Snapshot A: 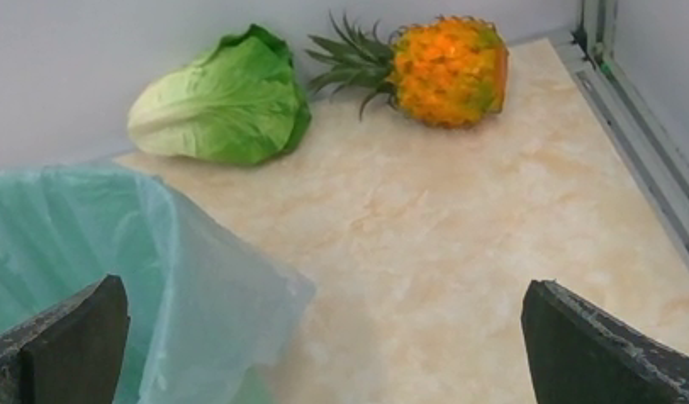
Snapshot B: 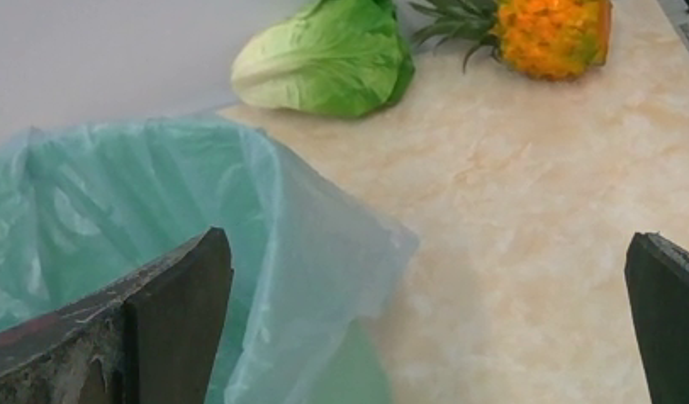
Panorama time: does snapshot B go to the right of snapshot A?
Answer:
no
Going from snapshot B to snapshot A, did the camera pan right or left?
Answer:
right
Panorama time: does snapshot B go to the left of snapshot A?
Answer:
yes
